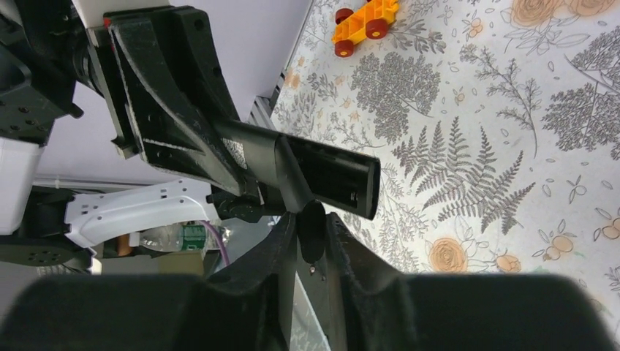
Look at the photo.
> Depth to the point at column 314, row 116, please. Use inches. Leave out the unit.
21.2
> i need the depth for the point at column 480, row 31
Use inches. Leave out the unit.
11.8
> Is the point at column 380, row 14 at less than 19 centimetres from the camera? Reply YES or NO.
NO
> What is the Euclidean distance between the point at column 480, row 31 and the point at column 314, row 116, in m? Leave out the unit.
0.288
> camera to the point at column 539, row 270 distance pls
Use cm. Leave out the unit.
24.5
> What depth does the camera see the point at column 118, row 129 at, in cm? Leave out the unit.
22.7
